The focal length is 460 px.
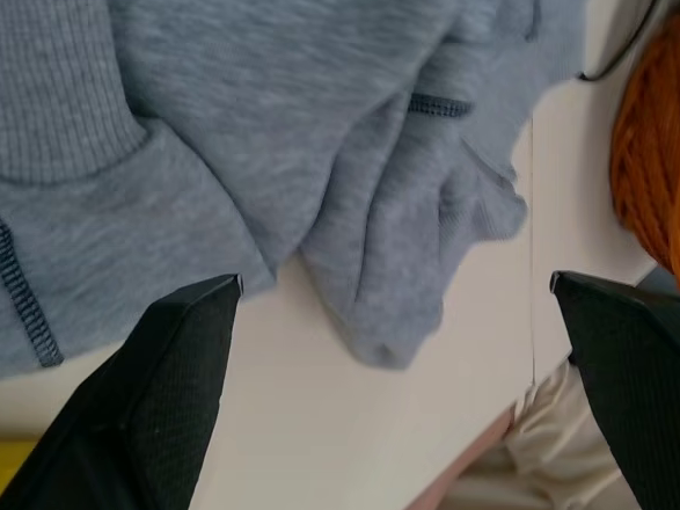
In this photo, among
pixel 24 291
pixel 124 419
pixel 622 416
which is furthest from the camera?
pixel 24 291

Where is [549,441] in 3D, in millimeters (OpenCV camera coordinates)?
(192, 170, 417)

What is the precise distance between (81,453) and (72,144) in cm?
6.5

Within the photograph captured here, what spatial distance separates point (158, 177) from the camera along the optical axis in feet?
0.35

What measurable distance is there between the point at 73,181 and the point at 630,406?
0.12 m

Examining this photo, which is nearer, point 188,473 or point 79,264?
point 188,473

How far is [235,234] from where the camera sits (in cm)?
12.8

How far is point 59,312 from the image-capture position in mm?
114

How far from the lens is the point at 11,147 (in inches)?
3.54

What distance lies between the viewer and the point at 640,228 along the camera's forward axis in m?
0.33

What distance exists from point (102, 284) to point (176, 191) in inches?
1.24

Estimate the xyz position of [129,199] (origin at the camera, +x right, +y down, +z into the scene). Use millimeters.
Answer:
(-49, -13, 106)

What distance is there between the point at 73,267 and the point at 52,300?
0.01m

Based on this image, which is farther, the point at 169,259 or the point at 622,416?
the point at 169,259

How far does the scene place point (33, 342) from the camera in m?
0.11

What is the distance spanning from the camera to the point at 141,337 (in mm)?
69

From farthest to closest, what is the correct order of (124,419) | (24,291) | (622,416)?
(24,291) > (622,416) > (124,419)

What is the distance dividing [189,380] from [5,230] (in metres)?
0.06

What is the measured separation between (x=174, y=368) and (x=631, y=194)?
0.35 meters

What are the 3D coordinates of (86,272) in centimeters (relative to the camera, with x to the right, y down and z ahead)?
(-6.2, 0.4, 11.2)

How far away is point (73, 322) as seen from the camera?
0.385 feet

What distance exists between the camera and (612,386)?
3.20 inches

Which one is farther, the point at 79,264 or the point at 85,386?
the point at 79,264
